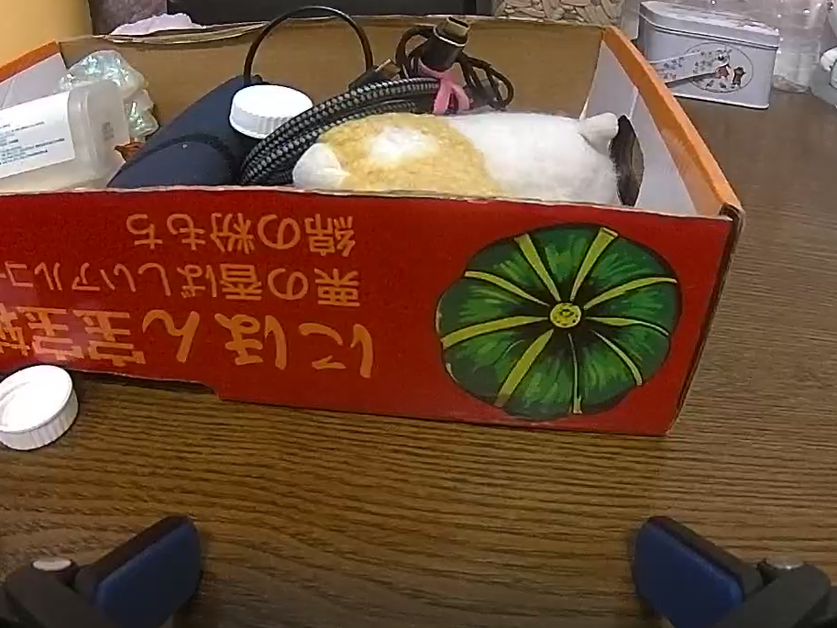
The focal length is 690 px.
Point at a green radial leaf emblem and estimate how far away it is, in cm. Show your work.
Location: (556, 319)
Edge pixels: (440, 340), (679, 302)
Size in pixels = √((679 - 440)² + (340 - 302)²) = 242 px
Real size ≈ 5.8 cm
Distance from the camera = focal length · real size / size in pixels = 690 · 5.8 / 242 = 16.5 cm
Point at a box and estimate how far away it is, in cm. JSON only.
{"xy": [674, 34], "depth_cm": 43.1}
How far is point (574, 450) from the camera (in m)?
0.180
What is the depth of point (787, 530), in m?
0.157
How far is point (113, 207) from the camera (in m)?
0.152
